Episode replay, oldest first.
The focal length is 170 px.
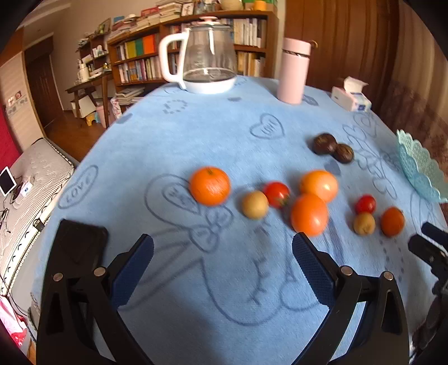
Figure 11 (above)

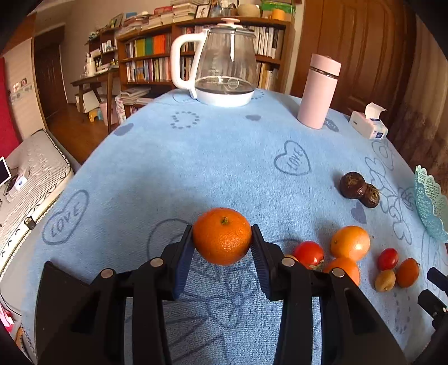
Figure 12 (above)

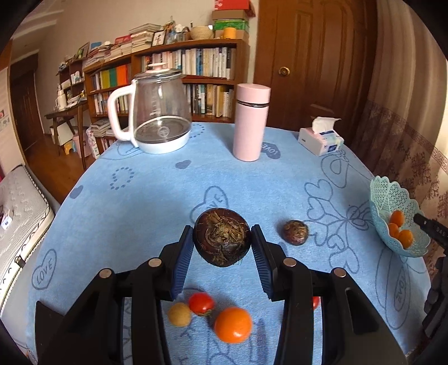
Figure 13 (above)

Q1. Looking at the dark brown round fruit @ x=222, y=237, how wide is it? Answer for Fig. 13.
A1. Around 3.9 centimetres, I'd say.

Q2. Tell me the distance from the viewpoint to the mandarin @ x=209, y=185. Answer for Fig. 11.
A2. I'd estimate 15.5 centimetres.

